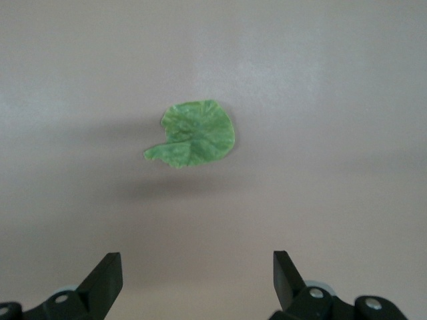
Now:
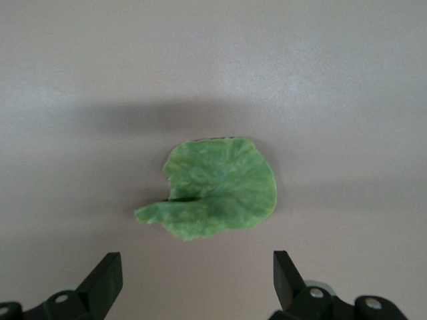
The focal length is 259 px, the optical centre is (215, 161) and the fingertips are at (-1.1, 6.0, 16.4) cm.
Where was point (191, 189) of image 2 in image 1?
[179, 136]
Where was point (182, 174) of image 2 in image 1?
[173, 125]
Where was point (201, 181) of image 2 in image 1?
[186, 130]
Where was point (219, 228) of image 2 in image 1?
[199, 161]
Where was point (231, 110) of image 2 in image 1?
[203, 83]
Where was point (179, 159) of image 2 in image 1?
[171, 115]
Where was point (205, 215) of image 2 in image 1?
[189, 151]
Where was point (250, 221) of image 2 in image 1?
[219, 154]
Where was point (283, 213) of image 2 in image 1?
[240, 149]
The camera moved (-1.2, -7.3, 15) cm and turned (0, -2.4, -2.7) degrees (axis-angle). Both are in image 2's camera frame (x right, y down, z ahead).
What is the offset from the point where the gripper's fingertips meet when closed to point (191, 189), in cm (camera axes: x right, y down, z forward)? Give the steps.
Match in image 1: (179, 136)
Lens distortion: small
With the camera's turn undone = (179, 136) rotated by (0, 2.4, 2.7) degrees = (191, 135)
Disparity in y = 135 - 189 = -54 px
Pixels from centre = 135 - 161 = -26 px
Depth = (focal length × move down - pixels from centre × move ahead) / disparity = (259 × (-7.3) - (-26) × 15) / (-54) = (-1890.7 - (-390)) / (-54) = -1500.7 / (-54) = 27.8 cm
Right of the camera = (x - centre x) × depth / focal length = (191 - 215) × 27.8 / 259 = -2.6 cm
Down from the camera = (y - centre y) × depth / focal length = (189 - 161) × 27.8 / 259 = 3.0 cm
Offset = (right, down, depth) - fingertips = (-2.6, 3.0, 27.8) - (-1.1, 6.0, 16.4) = (-1.5, -3.0, 11.4) cm
Between the fingers? no
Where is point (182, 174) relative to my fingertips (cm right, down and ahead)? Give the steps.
Match in image 1: (173, 125)
Lens distortion: small
With the camera's turn undone = (173, 125) rotated by (0, 2.4, 2.7) degrees = (186, 124)
Disparity in y = 124 - 174 = -50 px
Pixels from centre = 124 - 161 = -37 px
Depth = (focal length × move down - pixels from centre × move ahead) / disparity = (259 × (-7.3) - (-37) × 15) / (-50) = (-1890.7 - (-555)) / (-50) = -1335.7 / (-50) = 26.7 cm
Right of the camera = (x - centre x) × depth / focal length = (182 - 215) × 26.7 / 259 = -3.4 cm
Down from the camera = (y - centre y) × depth / focal length = (174 - 161) × 26.7 / 259 = 1.3 cm
Offset = (right, down, depth) - fingertips = (-3.4, 1.3, 26.7) - (-1.1, 6.0, 16.4) = (-2.3, -4.7, 10.3) cm
Between the fingers? no
